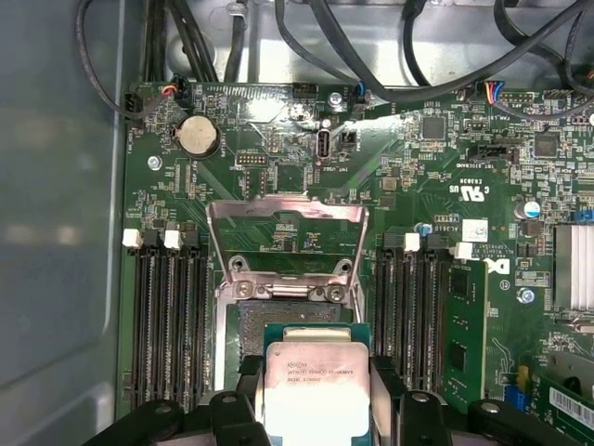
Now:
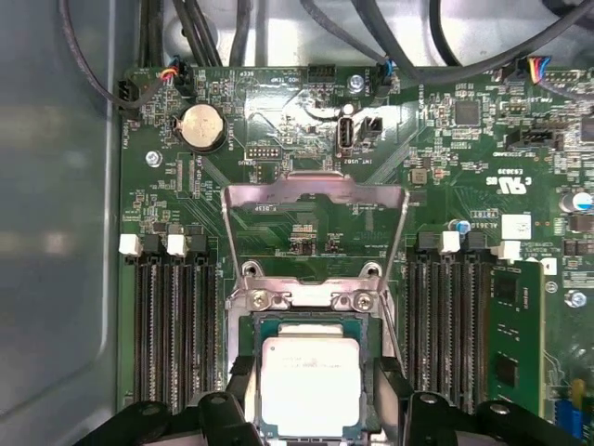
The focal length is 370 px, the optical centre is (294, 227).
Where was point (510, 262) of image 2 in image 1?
[464, 261]
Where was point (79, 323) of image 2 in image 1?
[86, 305]
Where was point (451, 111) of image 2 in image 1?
[419, 126]
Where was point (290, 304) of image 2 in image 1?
[272, 294]
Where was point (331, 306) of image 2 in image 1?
[308, 296]
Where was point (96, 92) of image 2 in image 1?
[106, 104]
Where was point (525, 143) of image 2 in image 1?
[483, 157]
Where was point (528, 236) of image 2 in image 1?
[485, 239]
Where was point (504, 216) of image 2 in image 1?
[464, 221]
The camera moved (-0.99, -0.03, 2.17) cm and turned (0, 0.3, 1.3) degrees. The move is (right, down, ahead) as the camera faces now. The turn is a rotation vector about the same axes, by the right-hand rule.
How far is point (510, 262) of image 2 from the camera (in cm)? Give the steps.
Same point in image 1: (464, 261)
Lens distortion: small
Without the rotation = (464, 261) rotated by (0, -0.3, -1.3) degrees = (462, 257)
Parallax in x = 462 - 510 = -48 px
Pixels from centre = 462 - 294 = 168 px
Depth = (focal length × move right - pixels from centre × move ahead) / parallax = (370 × (-0.99) - 168 × 2.17) / (-48) = (-366.3 - 364.56) / (-48) = -730.86 / (-48) = 15.2 cm
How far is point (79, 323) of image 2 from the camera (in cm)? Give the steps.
Same point in image 1: (86, 305)
Lens distortion: small
Without the rotation = (86, 305) rotated by (0, -0.3, -1.3) degrees = (85, 310)
Parallax in y = 310 - 323 = -13 px
Pixels from centre = 310 - 227 = 83 px
Depth = (focal length × move down - pixels from centre × move ahead) / parallax = (370 × (-0.03) - 83 × 2.17) / (-13) = (-11.1 - 180.11) / (-13) = -191.21 / (-13) = 14.7 cm
